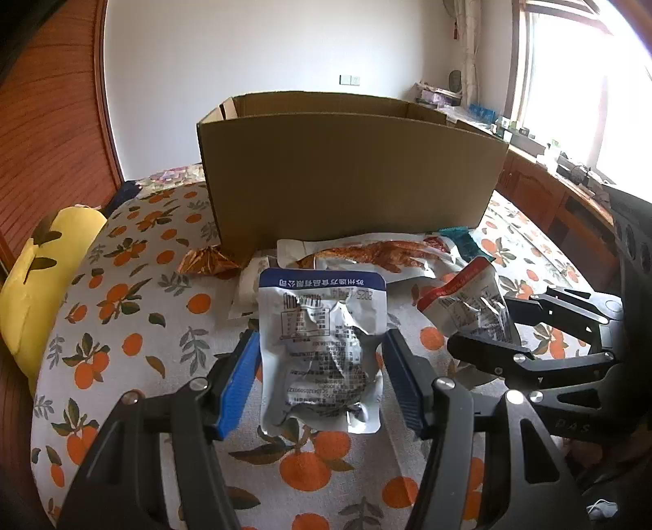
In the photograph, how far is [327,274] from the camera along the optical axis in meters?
0.131

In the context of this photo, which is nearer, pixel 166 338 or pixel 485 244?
pixel 166 338

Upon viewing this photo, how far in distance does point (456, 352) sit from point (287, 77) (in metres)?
2.012

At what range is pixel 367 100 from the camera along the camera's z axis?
1.111 ft

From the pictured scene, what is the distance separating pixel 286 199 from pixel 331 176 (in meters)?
0.040

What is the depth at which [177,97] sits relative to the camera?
1275 millimetres

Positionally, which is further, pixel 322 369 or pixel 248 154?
pixel 248 154

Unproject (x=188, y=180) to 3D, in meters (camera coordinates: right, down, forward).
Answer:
(-0.586, -0.390, 0.925)

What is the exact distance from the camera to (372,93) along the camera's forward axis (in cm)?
166.9

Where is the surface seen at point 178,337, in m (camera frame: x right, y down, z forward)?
(-0.106, 0.048, 0.155)

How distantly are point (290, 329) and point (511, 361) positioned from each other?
0.116 meters

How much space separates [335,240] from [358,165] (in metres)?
0.075

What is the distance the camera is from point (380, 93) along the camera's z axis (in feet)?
5.512

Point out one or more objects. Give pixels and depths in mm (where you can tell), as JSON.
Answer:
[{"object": "crumpled orange-gold wrapper", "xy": [208, 263], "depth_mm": 194}, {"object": "open cardboard box", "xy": [350, 175], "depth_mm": 190}, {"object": "blue top band", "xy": [322, 279]}, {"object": "orange-print cloth", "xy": [135, 326], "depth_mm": 156}, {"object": "yellow pillow", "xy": [45, 277]}]

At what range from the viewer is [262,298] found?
0.123 m

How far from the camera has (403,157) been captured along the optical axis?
0.612 feet

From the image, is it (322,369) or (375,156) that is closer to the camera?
(322,369)

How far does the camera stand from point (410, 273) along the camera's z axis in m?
0.192
